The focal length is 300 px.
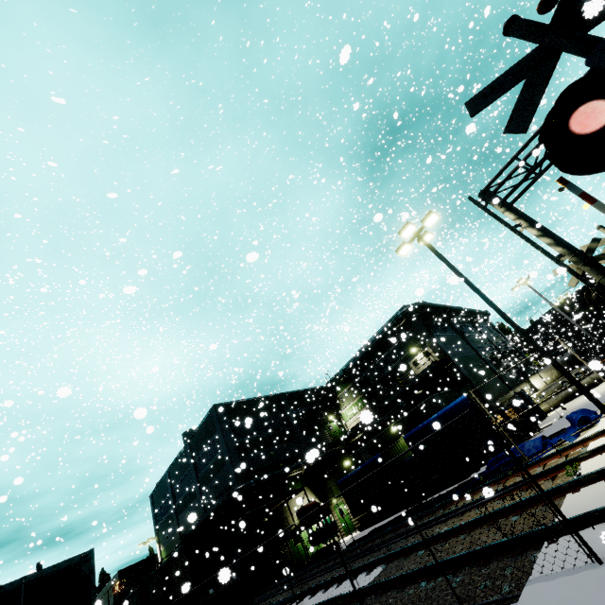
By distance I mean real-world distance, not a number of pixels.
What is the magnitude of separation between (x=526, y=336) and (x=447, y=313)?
88.5ft

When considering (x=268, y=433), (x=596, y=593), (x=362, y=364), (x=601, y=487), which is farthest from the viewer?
(x=362, y=364)

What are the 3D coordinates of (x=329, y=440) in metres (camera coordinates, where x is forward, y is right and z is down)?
(35.22, 3.14, 16.12)

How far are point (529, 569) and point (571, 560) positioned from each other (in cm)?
78

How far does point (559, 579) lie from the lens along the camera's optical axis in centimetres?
358

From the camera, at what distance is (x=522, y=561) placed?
4.60 metres

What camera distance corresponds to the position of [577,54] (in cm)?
323

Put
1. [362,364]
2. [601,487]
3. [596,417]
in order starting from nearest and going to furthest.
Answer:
[601,487] < [596,417] < [362,364]

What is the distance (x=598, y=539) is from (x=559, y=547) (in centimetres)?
58

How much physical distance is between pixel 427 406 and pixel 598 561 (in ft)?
67.4

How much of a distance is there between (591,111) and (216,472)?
3424 centimetres

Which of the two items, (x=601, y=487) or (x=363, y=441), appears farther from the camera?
(x=363, y=441)

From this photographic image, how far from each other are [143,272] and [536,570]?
683 centimetres

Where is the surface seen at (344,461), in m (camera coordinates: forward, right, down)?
(28.09, 3.91, 14.79)

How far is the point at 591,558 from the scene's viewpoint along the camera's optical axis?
11.5 feet

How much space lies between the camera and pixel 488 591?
450 cm

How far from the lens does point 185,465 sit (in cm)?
3503

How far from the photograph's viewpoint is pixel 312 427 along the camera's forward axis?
35.3 m

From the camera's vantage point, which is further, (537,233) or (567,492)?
(537,233)

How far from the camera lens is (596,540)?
392 centimetres

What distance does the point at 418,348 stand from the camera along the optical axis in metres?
28.8

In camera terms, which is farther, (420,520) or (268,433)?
(268,433)

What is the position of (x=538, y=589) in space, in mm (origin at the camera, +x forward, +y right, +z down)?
(3639, 2837, 3451)
